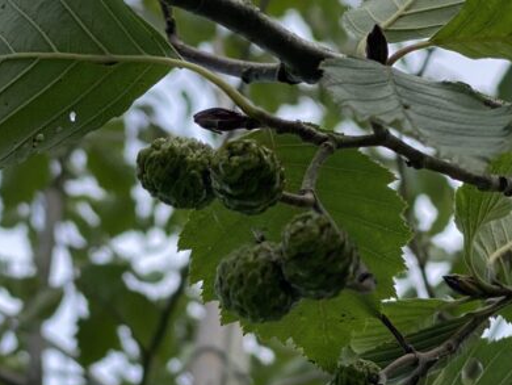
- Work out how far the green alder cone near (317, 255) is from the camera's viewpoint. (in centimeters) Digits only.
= 28.1
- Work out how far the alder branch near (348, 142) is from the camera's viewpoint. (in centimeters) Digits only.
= 29.6
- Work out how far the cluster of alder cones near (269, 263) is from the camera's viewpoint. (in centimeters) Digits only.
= 29.2
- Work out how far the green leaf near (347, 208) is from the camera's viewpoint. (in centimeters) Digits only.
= 33.9
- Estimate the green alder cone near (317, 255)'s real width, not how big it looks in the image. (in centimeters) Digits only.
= 1.4
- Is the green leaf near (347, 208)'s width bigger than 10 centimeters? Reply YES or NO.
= NO
